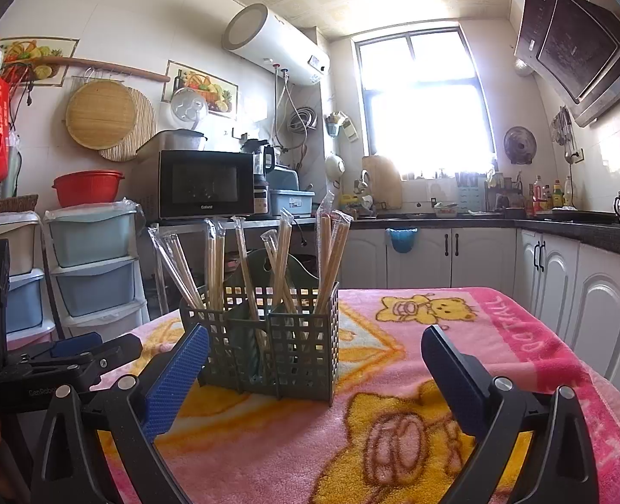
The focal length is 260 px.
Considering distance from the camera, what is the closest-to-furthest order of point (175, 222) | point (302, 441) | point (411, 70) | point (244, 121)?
point (302, 441) < point (175, 222) < point (244, 121) < point (411, 70)

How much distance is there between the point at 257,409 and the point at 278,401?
0.086 feet

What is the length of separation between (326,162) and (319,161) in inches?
2.14

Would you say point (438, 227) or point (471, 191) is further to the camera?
point (471, 191)

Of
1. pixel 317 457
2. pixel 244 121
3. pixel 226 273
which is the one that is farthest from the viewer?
pixel 244 121

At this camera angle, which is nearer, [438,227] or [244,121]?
[438,227]

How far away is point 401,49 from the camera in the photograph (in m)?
1.919

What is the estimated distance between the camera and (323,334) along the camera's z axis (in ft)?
0.795

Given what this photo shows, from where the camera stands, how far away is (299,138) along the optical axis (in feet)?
6.467

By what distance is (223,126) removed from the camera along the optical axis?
4.853ft

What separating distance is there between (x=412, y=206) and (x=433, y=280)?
77.7cm

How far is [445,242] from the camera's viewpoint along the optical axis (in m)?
1.389

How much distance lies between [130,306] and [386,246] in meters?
1.386

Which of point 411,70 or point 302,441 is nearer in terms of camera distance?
point 302,441

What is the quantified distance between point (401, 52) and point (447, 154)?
46.48 inches

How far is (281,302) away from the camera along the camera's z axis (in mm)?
294

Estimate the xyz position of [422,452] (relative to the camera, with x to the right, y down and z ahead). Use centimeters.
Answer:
(9.4, 16.9, 16.0)

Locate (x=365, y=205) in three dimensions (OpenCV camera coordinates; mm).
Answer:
(415, -348, 1927)

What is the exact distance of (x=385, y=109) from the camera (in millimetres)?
2095

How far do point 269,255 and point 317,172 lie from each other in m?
1.846

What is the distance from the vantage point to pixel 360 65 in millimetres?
2144

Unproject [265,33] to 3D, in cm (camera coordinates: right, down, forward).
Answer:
(-28.6, -138.5, 122.7)

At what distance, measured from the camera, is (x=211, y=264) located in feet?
1.115
